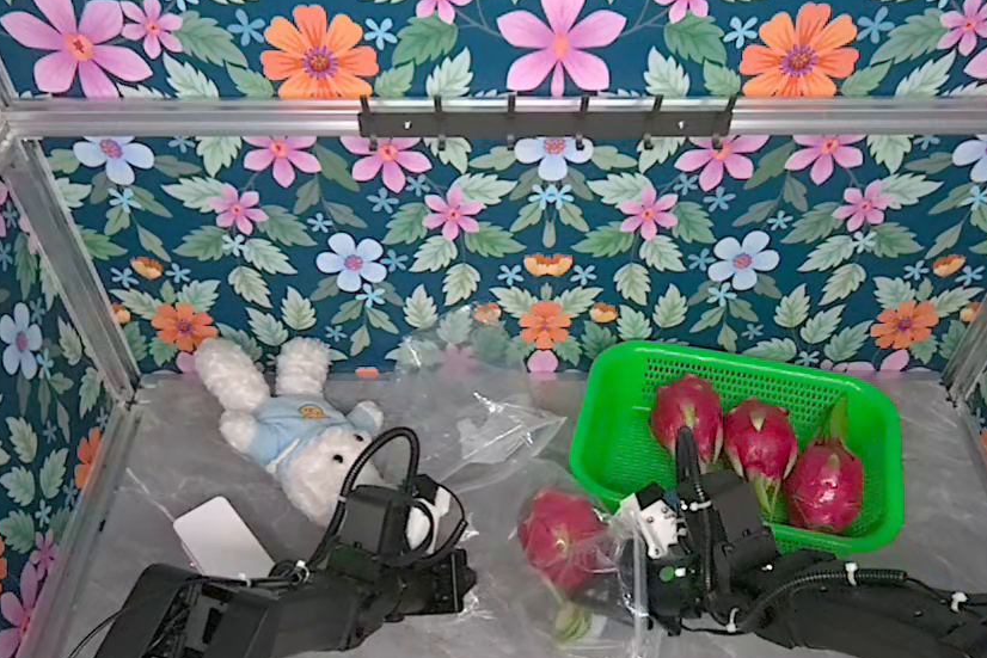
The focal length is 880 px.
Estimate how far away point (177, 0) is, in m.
0.860
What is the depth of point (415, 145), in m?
0.988
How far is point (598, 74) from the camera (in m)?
0.927
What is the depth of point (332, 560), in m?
0.808
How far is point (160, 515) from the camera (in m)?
1.084
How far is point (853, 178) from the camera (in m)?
1.027
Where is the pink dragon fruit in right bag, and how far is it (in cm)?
(761, 437), 104.5 cm
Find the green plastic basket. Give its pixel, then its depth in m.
(615, 446), 1.140 m
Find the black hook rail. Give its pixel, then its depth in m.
(437, 122), 0.927 m
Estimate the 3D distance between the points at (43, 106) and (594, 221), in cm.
62.9
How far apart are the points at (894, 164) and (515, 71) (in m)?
0.454
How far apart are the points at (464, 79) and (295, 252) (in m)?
0.311
